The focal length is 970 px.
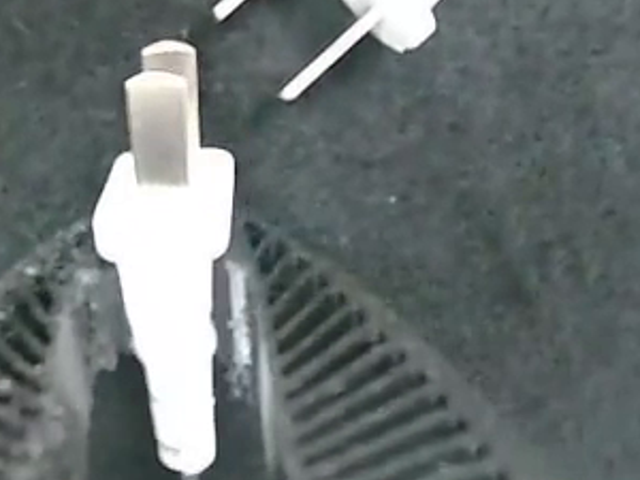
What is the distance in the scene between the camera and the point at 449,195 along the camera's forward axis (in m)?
0.133

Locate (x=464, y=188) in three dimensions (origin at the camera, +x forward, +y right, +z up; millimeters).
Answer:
(134, 19, 7)

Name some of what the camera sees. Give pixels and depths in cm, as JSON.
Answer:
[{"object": "held plug", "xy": [158, 210], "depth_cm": 10.6}]

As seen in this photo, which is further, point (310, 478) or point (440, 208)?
point (440, 208)

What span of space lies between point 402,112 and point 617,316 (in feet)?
0.151

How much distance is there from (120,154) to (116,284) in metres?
0.017

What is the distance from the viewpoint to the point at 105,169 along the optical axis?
11.9 cm

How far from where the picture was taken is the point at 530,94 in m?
0.132

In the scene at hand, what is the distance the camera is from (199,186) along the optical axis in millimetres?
107

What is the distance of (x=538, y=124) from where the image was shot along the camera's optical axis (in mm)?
134

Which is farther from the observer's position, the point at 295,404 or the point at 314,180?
the point at 314,180

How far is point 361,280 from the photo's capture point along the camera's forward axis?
0.133 meters

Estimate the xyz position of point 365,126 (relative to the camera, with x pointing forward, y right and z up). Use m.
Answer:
(0.127, 0.006, 0.015)

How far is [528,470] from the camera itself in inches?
3.56

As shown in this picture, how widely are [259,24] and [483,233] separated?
4.3cm

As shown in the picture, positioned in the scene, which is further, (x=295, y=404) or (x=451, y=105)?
(x=451, y=105)

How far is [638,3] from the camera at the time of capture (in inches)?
5.23

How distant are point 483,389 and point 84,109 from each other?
69mm
